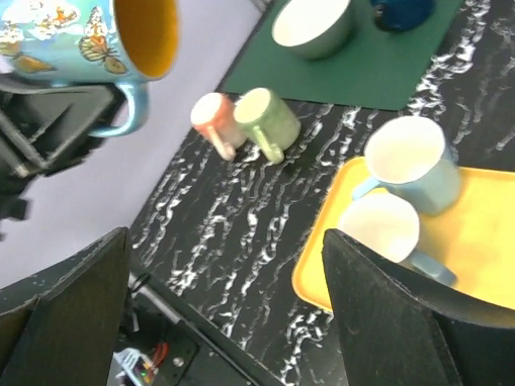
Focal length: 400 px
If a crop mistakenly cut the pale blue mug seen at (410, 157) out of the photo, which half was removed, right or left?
right
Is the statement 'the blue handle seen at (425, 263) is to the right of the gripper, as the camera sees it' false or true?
true
